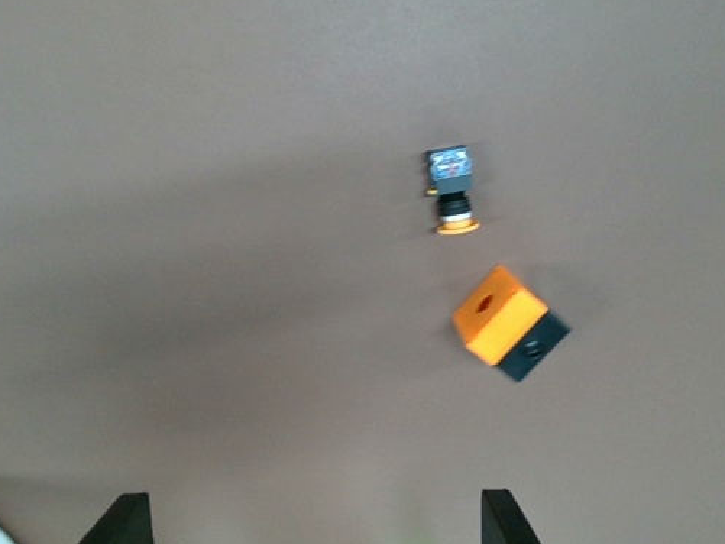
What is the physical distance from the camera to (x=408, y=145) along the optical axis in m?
0.517

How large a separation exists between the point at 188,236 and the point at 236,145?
0.325ft

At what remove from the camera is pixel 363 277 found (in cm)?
55.3

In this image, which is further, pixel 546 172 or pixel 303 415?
pixel 303 415

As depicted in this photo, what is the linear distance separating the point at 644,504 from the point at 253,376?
482 millimetres

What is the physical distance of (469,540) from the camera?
659mm

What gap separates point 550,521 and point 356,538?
0.232 m

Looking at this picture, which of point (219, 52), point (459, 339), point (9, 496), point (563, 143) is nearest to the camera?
point (219, 52)

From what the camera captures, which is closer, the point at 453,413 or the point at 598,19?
the point at 598,19

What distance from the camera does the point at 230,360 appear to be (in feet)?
1.890

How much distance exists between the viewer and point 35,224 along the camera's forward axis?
20.77 inches

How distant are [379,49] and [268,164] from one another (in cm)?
14.0

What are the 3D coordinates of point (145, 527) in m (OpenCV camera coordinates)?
(-0.057, 0.067, 0.141)

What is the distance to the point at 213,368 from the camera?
0.578 meters

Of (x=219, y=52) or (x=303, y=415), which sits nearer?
(x=219, y=52)

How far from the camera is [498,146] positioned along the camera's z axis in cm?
52.0

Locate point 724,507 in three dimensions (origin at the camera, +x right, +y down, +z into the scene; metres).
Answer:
(0.430, 0.280, 0.655)

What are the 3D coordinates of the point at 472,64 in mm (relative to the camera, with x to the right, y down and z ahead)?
(96, -181, 497)

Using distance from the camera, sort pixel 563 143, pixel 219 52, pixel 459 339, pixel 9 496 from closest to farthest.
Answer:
1. pixel 219 52
2. pixel 563 143
3. pixel 459 339
4. pixel 9 496

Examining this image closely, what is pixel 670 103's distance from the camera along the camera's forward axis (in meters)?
0.512

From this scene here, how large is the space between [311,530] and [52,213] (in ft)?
1.466

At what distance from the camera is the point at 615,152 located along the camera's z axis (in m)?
0.524

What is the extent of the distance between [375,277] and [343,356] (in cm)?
9.2
